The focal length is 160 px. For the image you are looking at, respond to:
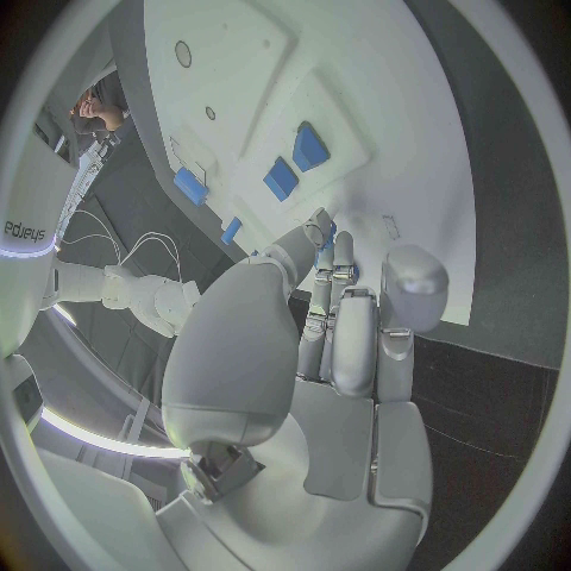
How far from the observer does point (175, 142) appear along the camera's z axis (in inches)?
5.85

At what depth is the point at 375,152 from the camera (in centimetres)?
7.6

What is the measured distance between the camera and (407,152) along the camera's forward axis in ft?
0.205

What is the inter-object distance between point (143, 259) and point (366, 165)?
154.2cm

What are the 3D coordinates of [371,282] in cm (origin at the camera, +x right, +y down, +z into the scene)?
(9.8, -0.4, 17.6)

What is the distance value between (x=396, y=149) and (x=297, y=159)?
58 millimetres

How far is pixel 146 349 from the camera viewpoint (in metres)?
0.939

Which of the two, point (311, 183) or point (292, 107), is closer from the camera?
point (292, 107)

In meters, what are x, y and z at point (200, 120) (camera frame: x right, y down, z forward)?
(-0.093, -0.140, 0.121)

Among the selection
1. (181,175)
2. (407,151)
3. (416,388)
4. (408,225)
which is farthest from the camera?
(416,388)

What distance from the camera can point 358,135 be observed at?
72 millimetres

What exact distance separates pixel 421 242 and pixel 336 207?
7.4cm

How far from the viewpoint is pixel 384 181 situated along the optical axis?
86mm

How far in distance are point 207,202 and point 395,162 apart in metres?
0.359

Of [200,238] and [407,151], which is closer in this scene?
[407,151]

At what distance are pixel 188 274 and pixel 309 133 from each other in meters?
1.326

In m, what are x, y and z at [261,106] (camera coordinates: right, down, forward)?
(-0.019, -0.100, 0.085)

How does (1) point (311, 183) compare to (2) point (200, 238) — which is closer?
(1) point (311, 183)

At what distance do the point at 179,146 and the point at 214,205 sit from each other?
0.146m

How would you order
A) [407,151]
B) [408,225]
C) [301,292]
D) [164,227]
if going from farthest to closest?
[164,227]
[301,292]
[408,225]
[407,151]

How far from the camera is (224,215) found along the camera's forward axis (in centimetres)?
30.6

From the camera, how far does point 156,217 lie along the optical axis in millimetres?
1032

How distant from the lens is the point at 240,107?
91mm
